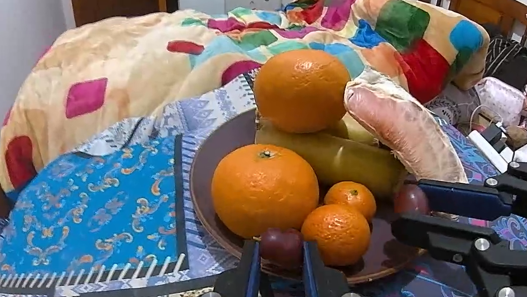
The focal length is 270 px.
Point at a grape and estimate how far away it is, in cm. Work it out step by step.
Location: (281, 246)
Opposite edges: (280, 267), (282, 230)
Apparent size = sqrt((282 - 280)^2 + (267 - 230)^2) = 37 px
Physical size: about 1.7 cm
Depth = focal length * physical size / apparent size = 270 * 1.7 / 37 = 12.4 cm
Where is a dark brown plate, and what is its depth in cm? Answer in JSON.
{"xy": [385, 256], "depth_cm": 14.5}
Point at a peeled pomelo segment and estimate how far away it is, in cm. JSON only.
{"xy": [378, 104], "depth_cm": 15.3}
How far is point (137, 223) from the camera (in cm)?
17.6
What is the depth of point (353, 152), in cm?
17.5
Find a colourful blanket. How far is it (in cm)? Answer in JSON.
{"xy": [104, 72], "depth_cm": 40.7}
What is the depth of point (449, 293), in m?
0.139
